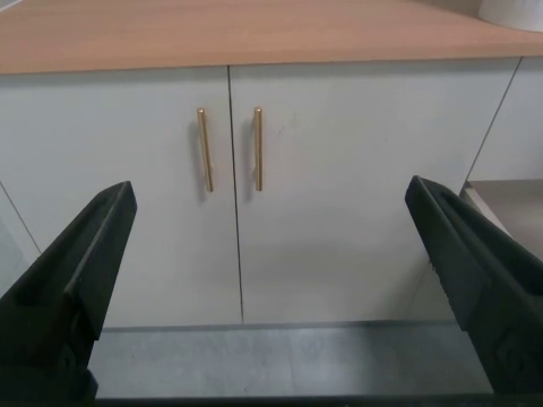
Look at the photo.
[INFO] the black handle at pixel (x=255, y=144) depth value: No black handle visible
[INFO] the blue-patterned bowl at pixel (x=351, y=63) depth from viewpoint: Not visible
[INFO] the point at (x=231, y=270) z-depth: 30.1 inches
